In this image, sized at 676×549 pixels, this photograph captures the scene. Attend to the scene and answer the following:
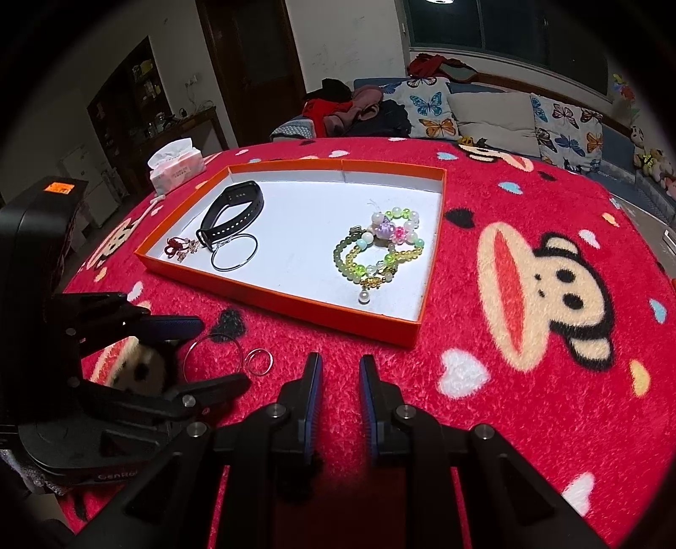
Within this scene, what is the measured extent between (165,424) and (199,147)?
310.2cm

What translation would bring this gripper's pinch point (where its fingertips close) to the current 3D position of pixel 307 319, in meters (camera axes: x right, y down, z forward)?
(-0.021, -0.019, 0.038)

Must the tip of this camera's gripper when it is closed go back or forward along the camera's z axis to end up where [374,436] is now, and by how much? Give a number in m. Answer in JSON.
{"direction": "back", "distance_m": 0.056}

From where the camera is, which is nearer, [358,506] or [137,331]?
[358,506]

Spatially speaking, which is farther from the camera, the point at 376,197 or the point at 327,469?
the point at 376,197

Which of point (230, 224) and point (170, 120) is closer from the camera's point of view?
point (230, 224)

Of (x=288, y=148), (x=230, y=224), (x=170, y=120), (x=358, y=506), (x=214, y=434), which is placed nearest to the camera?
(x=214, y=434)

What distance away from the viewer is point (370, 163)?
0.257m

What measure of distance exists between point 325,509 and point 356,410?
2.32 inches

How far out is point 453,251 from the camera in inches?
7.75

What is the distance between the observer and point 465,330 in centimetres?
15.1

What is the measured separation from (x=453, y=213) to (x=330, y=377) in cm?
19.2

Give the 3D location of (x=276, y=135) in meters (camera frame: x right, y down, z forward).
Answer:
(-0.322, -0.814, 1.147)

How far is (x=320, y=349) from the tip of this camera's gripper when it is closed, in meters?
0.033

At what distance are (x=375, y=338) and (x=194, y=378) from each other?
127 millimetres

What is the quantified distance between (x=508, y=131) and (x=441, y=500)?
70.16 inches

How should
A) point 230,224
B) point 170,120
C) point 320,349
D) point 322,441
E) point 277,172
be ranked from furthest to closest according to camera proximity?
1. point 170,120
2. point 277,172
3. point 230,224
4. point 320,349
5. point 322,441

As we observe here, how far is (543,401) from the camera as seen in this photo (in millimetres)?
108

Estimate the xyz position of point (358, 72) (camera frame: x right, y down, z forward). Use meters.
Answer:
(0.144, -1.610, 1.400)

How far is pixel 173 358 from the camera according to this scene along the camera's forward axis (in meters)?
0.165

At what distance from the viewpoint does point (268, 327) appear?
0.177m

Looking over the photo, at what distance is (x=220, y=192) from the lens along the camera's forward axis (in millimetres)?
327

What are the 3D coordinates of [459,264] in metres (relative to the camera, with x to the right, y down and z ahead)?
(0.094, -0.021, 0.187)

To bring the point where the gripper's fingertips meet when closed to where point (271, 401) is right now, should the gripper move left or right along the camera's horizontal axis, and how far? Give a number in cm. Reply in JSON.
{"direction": "left", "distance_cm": 4.1}

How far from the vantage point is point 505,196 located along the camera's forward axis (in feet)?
0.769

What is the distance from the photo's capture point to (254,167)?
1.029 ft

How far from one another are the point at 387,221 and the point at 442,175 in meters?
0.096
